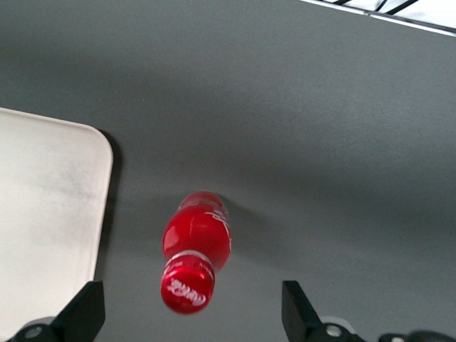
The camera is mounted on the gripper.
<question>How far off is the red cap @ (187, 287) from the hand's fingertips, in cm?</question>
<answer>0.6 centimeters.</answer>
